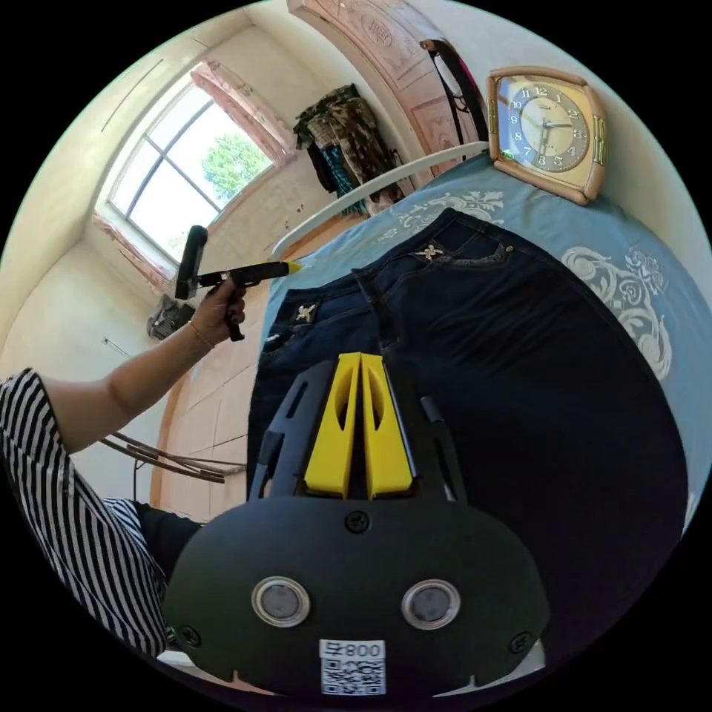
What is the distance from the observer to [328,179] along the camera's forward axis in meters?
1.552

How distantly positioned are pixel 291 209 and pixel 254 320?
1.482 m

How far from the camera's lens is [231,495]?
1026 mm

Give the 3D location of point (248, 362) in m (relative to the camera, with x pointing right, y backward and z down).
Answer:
(-0.921, -1.636, 0.002)

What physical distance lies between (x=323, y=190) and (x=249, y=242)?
118.9 cm

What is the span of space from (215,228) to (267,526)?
326.4cm

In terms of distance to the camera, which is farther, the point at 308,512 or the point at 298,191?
the point at 298,191

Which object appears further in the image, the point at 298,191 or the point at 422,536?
the point at 298,191

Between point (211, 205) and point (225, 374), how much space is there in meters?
2.304

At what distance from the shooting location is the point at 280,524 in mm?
43

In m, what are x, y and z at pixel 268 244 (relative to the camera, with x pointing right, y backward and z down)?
(-1.192, -2.412, -1.592)

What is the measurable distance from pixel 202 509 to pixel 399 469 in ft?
6.387

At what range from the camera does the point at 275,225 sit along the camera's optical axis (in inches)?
87.55

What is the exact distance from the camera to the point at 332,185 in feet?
5.291

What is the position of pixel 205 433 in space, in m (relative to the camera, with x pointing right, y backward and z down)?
(-1.388, -1.559, 0.659)

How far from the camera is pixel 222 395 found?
65.14 inches

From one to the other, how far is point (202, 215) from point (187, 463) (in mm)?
3026

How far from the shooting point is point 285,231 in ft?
7.587

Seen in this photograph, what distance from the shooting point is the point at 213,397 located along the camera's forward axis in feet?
5.777

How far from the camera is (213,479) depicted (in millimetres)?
1034
